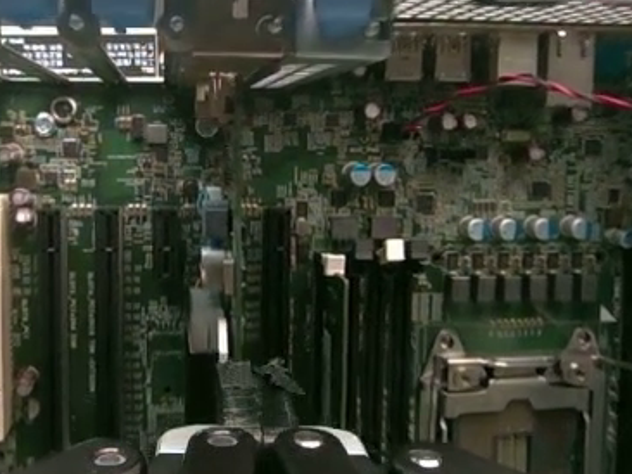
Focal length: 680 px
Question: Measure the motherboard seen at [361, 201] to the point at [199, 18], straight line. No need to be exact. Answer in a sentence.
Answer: distance from the motherboard seen at [361, 201] to the point at [199, 18] is roughly 137 millimetres

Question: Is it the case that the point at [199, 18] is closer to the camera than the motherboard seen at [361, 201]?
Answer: yes

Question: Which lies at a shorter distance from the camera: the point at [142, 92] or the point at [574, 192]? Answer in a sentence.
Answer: In the comparison between the point at [142, 92] and the point at [574, 192], the closer to the camera is the point at [142, 92].

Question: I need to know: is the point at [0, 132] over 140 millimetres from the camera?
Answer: yes

